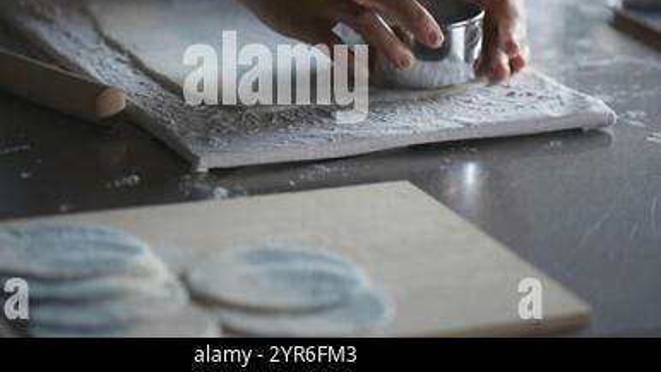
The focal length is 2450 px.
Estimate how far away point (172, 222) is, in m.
1.38
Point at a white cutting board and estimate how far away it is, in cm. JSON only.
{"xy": [343, 223], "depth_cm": 137.9}
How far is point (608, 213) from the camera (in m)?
1.42
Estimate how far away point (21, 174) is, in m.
1.47
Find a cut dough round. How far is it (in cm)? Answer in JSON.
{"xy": [148, 328], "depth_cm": 123.9}
